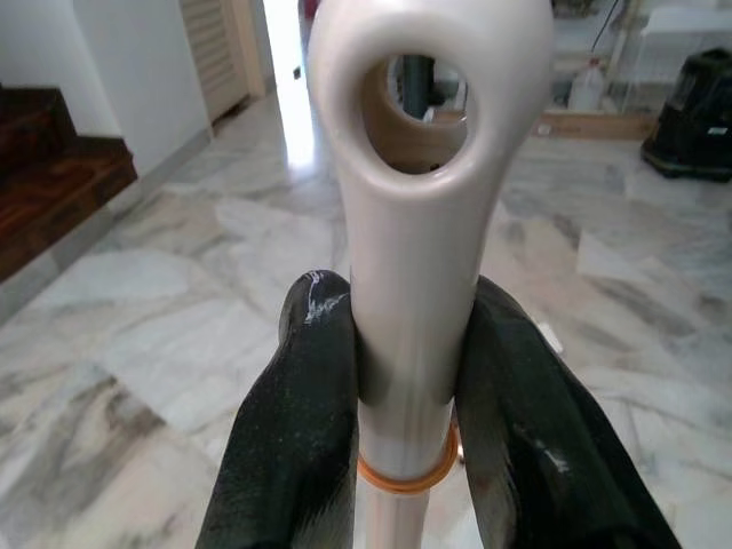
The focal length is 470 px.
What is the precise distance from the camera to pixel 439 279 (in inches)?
2.68

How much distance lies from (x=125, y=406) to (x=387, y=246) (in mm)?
1183

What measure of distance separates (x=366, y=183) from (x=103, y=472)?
1.11 m

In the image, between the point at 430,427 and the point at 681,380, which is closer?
the point at 430,427

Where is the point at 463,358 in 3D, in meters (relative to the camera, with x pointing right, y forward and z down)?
(0.018, 0.086, 0.016)

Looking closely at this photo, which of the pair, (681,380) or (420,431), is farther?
(681,380)

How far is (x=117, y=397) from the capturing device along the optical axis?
1083 mm

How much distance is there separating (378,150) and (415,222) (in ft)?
0.04

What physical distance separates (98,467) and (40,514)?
11.2 centimetres

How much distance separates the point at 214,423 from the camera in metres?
1.01

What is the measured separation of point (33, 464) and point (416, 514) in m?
1.13

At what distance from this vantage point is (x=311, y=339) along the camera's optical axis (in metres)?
0.07

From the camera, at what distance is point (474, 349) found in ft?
0.27

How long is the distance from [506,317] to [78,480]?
1.12 m

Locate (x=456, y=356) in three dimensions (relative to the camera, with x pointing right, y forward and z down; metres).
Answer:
(0.016, 0.084, 0.015)

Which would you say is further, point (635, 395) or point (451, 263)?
point (635, 395)

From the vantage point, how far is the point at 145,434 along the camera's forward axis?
1.00m

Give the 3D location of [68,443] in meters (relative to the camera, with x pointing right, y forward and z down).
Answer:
(-0.642, 0.994, 0.363)

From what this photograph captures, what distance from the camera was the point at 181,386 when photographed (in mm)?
1098

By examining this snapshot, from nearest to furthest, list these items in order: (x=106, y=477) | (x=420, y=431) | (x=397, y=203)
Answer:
(x=397, y=203) → (x=420, y=431) → (x=106, y=477)

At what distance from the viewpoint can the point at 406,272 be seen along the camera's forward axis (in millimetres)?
67

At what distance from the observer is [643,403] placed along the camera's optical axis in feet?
3.29

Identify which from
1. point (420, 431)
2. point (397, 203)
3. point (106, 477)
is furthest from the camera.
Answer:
point (106, 477)
